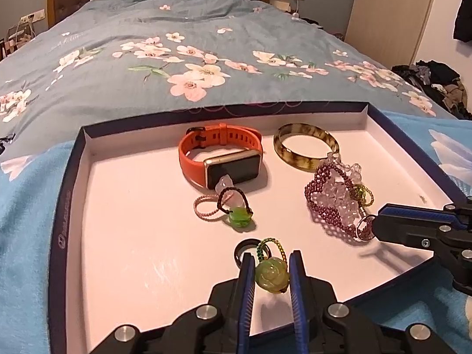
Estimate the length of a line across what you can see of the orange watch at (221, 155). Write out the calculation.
Actual span ≈ 6.1 cm
Opposite edges: (179, 162), (262, 149)
Apparent span = √((262 - 179)² + (162 - 149)²) = 84 px
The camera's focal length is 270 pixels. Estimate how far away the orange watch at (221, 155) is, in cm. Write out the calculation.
Depth = focal length × actual span / apparent span = 270 × 6.1 / 84 = 19.6 cm
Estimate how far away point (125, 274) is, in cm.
13.6
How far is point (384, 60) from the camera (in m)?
1.899
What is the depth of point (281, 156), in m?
0.230
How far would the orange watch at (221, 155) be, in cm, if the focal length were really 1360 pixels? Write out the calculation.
Depth = focal length × actual span / apparent span = 1360 × 6.1 / 84 = 98.8 cm
